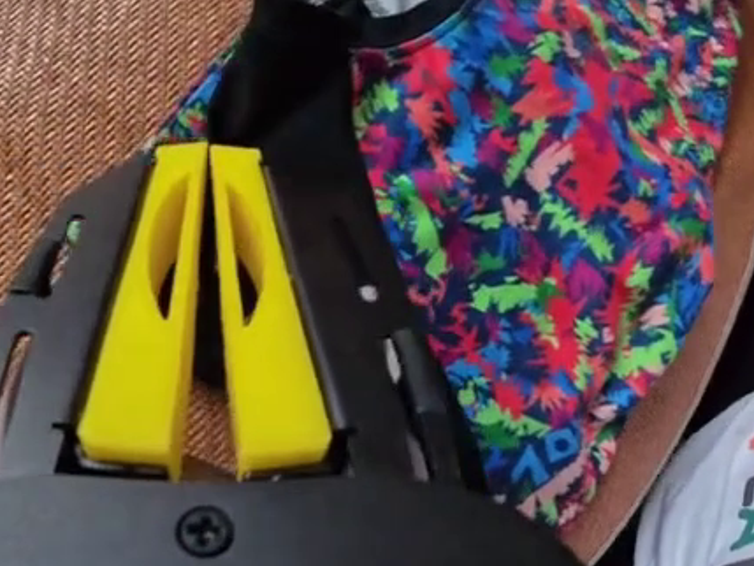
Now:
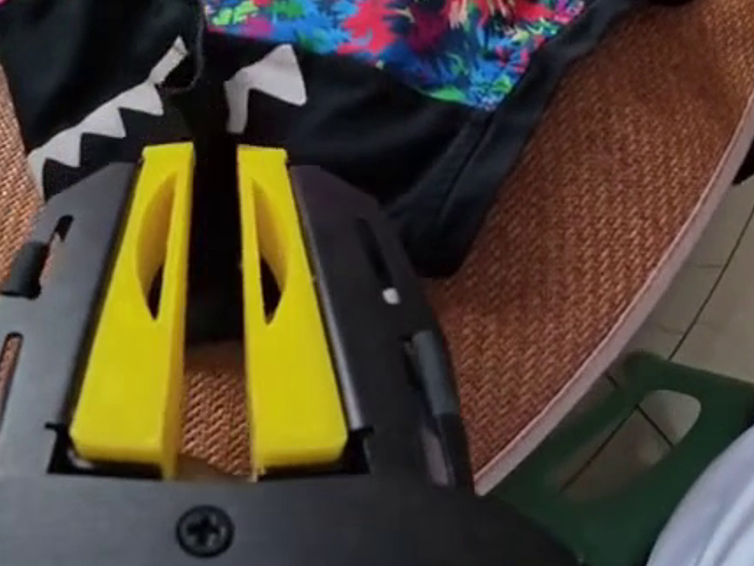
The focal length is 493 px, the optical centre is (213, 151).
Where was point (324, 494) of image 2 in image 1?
on the gripper
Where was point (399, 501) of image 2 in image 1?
on the gripper
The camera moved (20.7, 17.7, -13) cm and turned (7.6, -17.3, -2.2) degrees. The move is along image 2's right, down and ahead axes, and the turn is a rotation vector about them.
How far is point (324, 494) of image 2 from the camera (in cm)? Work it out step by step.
Match in image 1: it moves with the camera, so can't triangulate
Depth by eye: about 5.2 cm
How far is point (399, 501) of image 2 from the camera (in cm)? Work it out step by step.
Match in image 1: it moves with the camera, so can't triangulate
Depth by eye: about 5.0 cm
